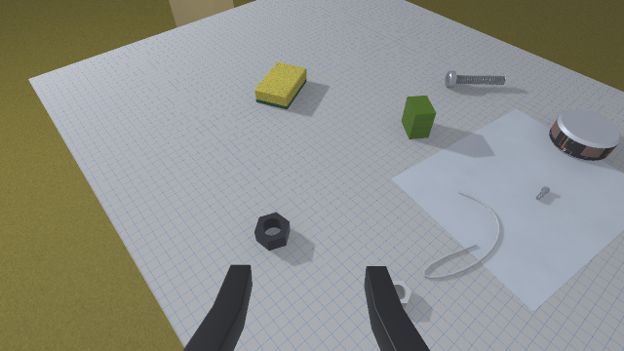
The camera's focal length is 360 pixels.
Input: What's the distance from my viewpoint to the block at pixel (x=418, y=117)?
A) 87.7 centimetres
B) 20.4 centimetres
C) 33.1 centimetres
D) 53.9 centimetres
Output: D) 53.9 centimetres
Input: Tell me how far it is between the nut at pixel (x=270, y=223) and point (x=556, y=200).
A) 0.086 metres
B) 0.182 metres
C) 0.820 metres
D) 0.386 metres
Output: D) 0.386 metres
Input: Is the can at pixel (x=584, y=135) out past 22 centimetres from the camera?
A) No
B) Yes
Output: B) Yes
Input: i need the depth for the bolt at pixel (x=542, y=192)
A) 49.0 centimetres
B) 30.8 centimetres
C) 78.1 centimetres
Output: A) 49.0 centimetres
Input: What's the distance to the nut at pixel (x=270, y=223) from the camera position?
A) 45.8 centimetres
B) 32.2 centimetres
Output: A) 45.8 centimetres
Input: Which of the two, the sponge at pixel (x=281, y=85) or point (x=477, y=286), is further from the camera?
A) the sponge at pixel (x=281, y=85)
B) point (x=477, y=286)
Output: A) the sponge at pixel (x=281, y=85)
